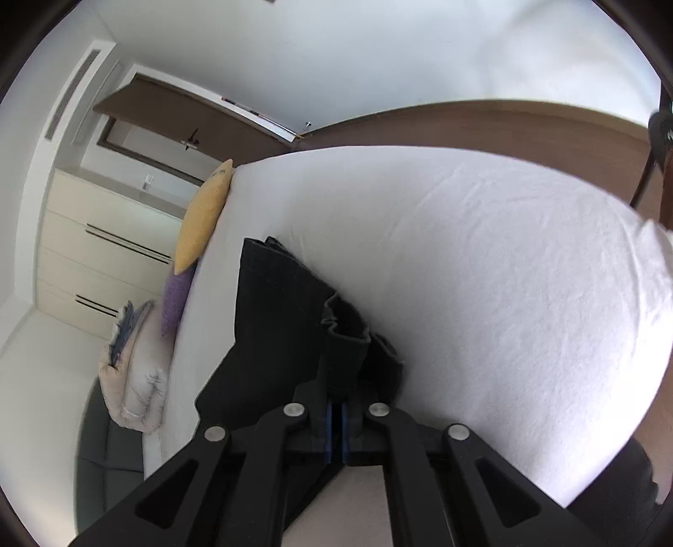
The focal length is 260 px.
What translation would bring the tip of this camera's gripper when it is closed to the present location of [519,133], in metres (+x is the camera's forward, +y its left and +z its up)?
(0.464, -0.623, 0.580)

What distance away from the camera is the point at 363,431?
7.4 cm

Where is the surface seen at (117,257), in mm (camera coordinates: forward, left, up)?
(1976, 2290, 371)

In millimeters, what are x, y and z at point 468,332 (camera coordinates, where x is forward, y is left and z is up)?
(87, -49, -15)

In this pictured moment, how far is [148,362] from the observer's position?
2.991 ft

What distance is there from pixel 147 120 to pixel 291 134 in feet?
5.090

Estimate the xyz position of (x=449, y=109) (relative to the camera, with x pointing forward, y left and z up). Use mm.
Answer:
(866, -506, 820)

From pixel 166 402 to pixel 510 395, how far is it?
128.3cm

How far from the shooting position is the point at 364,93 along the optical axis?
114.1 cm

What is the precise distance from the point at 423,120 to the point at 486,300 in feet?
4.174

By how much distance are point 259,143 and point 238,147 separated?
222mm

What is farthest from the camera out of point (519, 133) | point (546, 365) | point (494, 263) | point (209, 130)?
point (209, 130)

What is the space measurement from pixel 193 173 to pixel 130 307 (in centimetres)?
187.3

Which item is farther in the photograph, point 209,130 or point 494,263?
point 209,130

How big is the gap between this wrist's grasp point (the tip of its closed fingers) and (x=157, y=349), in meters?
1.214

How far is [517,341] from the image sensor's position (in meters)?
0.072

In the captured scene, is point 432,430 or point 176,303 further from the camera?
point 176,303

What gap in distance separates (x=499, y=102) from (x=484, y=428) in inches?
43.19

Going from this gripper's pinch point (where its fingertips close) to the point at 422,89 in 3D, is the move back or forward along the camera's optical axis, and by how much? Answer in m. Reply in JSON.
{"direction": "forward", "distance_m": 0.746}

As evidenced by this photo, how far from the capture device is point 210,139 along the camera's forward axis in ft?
6.463

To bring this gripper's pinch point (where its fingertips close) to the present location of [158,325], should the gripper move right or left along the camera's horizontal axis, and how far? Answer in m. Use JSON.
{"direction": "left", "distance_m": 0.918}

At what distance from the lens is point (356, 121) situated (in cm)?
150.0

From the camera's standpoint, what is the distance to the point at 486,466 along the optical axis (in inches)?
2.05

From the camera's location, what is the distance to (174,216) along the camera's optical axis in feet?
7.185

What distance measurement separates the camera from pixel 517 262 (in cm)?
7.9

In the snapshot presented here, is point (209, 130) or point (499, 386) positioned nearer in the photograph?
point (499, 386)

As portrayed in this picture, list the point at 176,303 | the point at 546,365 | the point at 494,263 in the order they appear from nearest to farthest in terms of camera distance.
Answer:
the point at 546,365
the point at 494,263
the point at 176,303
